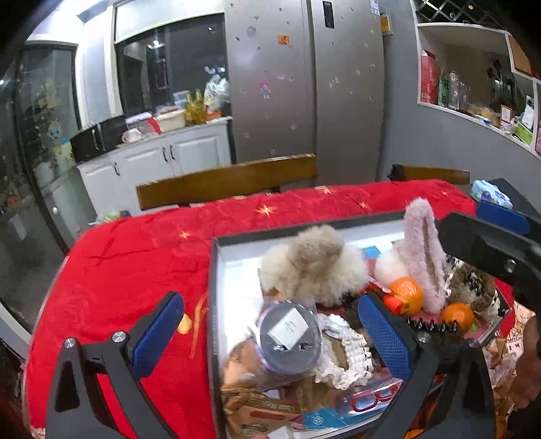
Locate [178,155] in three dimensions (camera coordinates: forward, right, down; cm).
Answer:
(129.8, -65.8, -54.6)

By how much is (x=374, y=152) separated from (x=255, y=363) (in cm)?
133.7

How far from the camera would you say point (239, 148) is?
1006 mm

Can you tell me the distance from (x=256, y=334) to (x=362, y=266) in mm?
104

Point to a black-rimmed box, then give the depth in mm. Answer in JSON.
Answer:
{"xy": [213, 286], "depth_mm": 182}

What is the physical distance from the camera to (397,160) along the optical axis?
104.6 centimetres

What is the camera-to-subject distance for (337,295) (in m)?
0.156

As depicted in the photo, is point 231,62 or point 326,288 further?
point 231,62

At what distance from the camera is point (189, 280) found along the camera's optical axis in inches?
8.80

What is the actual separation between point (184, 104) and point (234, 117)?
0.712 meters

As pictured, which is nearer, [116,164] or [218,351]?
[218,351]

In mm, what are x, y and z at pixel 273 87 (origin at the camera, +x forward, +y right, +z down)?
(829, 12, -705)

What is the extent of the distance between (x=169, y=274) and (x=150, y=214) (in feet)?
0.604

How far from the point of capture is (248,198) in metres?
0.368

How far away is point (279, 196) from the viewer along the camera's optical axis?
0.364m

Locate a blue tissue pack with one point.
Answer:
[492,196]

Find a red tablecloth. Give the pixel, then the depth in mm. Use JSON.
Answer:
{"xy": [135, 263], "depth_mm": 247}

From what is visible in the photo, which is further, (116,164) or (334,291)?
(116,164)

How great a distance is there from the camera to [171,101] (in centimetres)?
133.2

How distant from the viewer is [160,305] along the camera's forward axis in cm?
8.6
